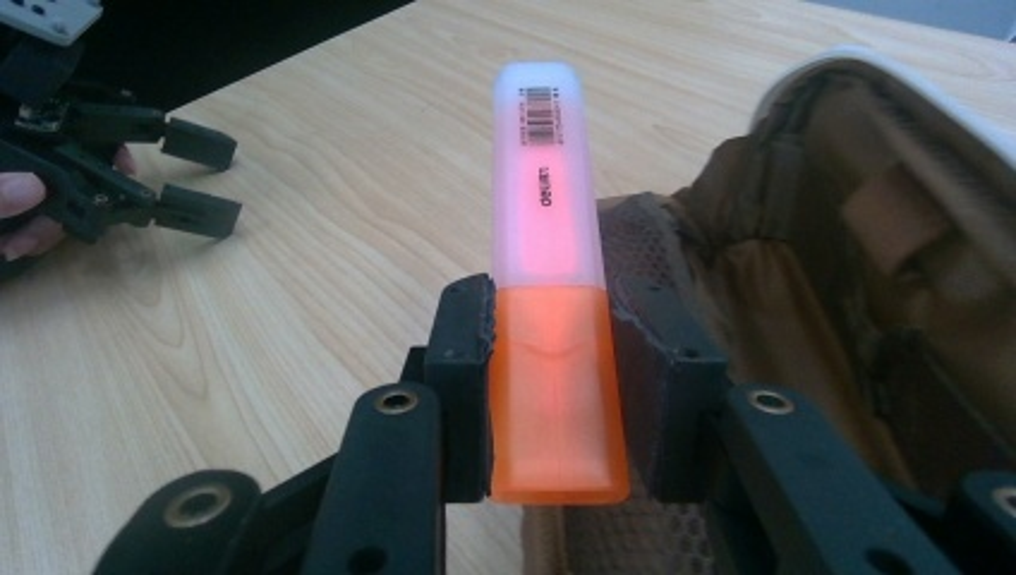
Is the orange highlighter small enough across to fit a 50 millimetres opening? Yes.
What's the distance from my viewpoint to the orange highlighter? Approx. 81 millimetres.
